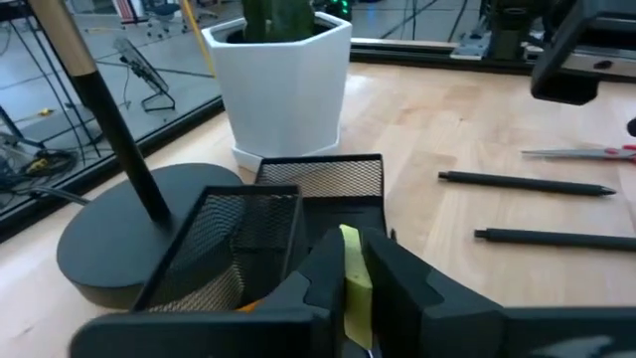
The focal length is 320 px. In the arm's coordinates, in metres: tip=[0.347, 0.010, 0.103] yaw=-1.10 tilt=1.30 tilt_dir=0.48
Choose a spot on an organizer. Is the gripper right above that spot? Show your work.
Organizer: pixel (297, 194)
Spot straight below the gripper: below the image
Error right in the image ≈ -0.022 m
Error up in the image ≈ 0.049 m
Image right, in the arm's axes = (cos(yaw), sin(yaw)) = (cos(-1.10), sin(-1.10)) = (0.454, -0.891)
Image up, in the arm's axes = (-sin(yaw), cos(yaw)) = (0.891, 0.454)
Move = error right × image right + error up × image up = -0.022 × (0.454, -0.891) + 0.049 × (0.891, 0.454) = (0.034, 0.042) m
New position = tip + move = (0.347, 0.010) + (0.034, 0.042) = (0.381, 0.052) m
Distance to move = √(0.034² + 0.042²) = 0.054 m
Lined up (within 0.02 m)? 0.054 ≥ 0.02, so no
